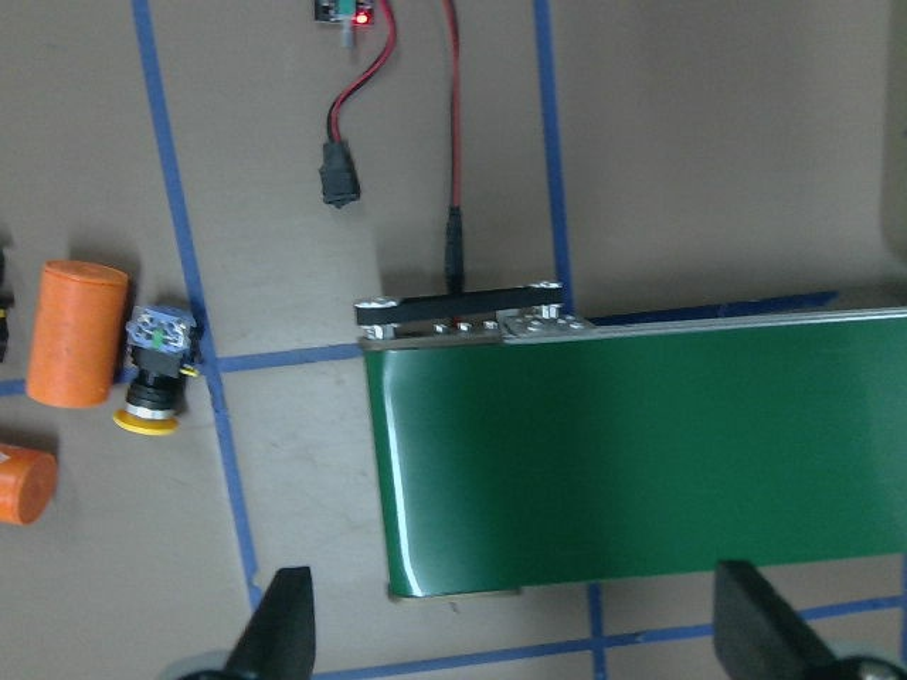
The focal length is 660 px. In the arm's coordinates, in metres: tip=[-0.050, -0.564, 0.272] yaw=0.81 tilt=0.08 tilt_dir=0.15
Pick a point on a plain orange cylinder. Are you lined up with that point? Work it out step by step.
Plain orange cylinder: at (82, 293)
Spot straight below the gripper: (457, 383)
Offset right in the picture: about -0.216 m
Offset up in the picture: about 0.053 m
Picture right, in the arm's axes = (cos(yaw), sin(yaw)) = (cos(0.81), sin(0.81)) = (0.689, 0.724)
Picture up, in the arm's axes = (-sin(yaw), cos(yaw)) = (-0.724, 0.689)
Move = offset right * picture right + offset up * picture up = -0.216 * (0.689, 0.724) + 0.053 * (-0.724, 0.689) = (-0.187, -0.120) m
Target = tip + move = (-0.050, -0.564) + (-0.187, -0.120) = (-0.237, -0.684) m
Length of the move = sqrt((-0.187)^2 + (-0.120)^2) = 0.222 m
Lined up (within 0.02 m)? 0.222 >= 0.02, so no
